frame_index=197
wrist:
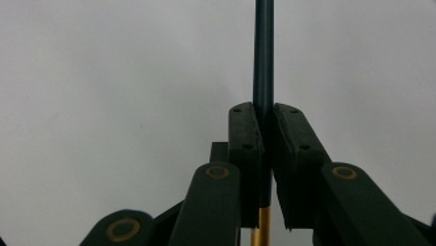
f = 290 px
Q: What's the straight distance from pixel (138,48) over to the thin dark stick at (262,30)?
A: Just about 4.1 inches.
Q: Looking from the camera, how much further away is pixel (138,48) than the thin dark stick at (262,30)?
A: Just about 3.3 inches.
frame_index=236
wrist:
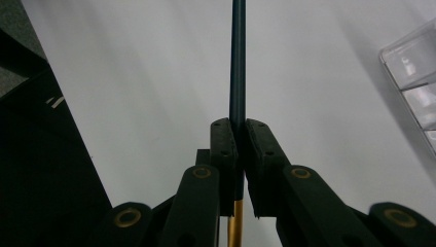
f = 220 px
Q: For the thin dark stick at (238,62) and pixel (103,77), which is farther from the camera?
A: Pixel (103,77) is further away.
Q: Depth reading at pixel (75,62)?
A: Roughly 9.4 inches.
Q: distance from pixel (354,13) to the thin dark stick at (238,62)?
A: Looks like 8.0 inches.
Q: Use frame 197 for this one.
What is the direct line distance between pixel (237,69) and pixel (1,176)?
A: ~6.2 inches
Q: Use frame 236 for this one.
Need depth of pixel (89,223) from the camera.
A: 10.7 inches or so.
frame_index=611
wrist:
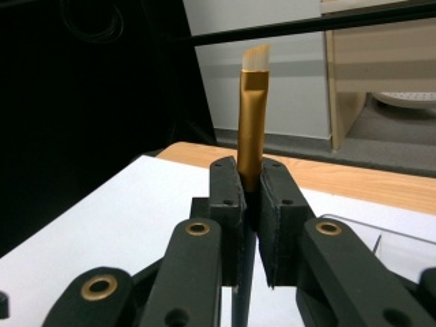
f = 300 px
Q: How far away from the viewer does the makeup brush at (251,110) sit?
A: I'd say 3.4 inches.
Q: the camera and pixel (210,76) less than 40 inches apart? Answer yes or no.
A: no
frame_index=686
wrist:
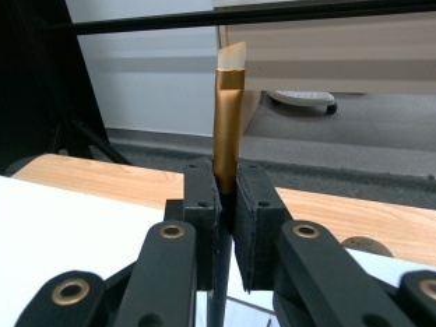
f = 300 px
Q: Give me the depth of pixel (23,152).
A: Depth: 54.0 inches.
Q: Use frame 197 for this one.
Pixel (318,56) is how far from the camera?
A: Somewhere near 6.2 inches.
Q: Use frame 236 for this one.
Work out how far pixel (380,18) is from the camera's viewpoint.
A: About 8.5 inches.
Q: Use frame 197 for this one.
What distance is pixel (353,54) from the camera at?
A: Around 6.1 inches.
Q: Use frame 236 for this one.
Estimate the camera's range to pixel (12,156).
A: Approximately 10.2 inches.
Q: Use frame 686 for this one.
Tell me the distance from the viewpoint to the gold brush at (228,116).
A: Its depth is about 3.6 inches.
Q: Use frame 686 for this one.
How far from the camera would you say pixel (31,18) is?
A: 45.5 inches, roughly.
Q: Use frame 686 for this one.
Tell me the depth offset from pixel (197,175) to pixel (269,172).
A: It's 51.4 inches farther away.
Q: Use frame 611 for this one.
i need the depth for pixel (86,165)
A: Maybe 55.9 inches.
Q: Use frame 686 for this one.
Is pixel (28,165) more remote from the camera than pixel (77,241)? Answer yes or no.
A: yes
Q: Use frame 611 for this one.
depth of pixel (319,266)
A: I'd estimate 2.4 inches.
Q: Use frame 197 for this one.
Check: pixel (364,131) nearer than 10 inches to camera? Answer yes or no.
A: yes
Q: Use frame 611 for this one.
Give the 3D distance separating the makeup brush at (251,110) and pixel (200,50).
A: ~66.3 inches
